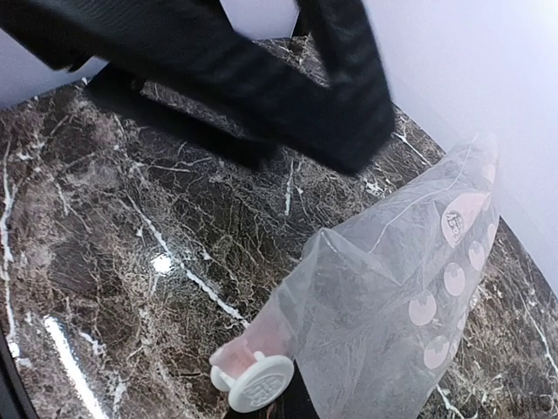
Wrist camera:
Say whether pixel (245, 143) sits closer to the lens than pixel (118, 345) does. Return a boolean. true
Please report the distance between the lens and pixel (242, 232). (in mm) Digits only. 307
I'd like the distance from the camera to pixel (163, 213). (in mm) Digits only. 295
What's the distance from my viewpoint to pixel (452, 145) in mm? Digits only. 514
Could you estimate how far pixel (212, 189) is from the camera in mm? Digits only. 327
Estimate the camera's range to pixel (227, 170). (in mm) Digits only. 347
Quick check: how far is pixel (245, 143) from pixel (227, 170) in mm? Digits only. 240
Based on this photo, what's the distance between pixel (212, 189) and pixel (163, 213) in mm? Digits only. 61
